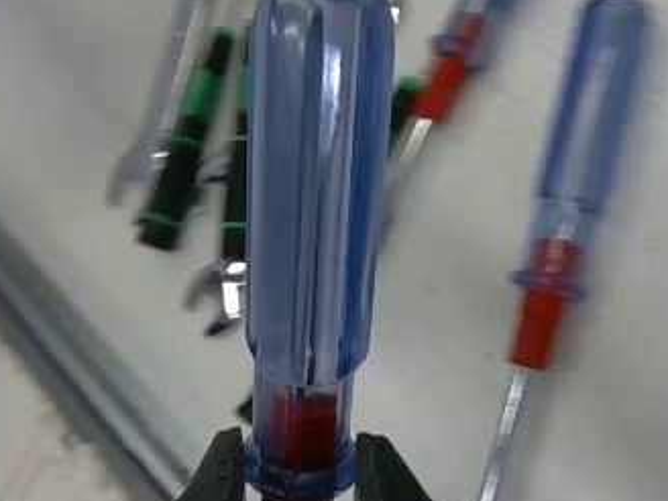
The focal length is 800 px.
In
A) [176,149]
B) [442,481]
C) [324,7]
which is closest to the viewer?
[324,7]

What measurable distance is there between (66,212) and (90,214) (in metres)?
0.02

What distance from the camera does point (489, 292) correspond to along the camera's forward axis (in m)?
0.27

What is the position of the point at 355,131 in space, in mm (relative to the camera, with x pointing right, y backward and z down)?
(3, -105, -15)

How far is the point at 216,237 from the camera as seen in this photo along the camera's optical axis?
337 mm

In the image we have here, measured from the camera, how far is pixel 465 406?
27.2cm

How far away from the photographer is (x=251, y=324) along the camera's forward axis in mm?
117

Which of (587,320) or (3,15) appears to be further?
(3,15)

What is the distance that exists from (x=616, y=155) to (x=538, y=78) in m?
0.04

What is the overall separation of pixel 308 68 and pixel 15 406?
0.33m

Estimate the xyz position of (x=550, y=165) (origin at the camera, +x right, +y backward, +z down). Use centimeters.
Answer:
(6.7, -25.5, -2.6)

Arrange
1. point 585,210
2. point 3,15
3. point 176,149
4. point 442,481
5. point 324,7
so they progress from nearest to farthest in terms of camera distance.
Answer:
1. point 324,7
2. point 585,210
3. point 442,481
4. point 176,149
5. point 3,15

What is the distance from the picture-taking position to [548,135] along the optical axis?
0.27 m

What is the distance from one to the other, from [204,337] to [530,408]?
0.459 feet

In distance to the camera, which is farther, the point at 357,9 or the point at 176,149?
the point at 176,149

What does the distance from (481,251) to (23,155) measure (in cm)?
25.3

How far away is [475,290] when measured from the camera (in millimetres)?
277

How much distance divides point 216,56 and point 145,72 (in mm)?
47

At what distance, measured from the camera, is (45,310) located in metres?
0.39

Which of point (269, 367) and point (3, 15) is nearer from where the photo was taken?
point (269, 367)

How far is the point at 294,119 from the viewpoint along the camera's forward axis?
4.07 inches

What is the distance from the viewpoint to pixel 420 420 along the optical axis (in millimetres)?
280

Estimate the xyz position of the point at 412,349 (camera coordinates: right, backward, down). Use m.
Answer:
(0.028, -0.285, 0.035)
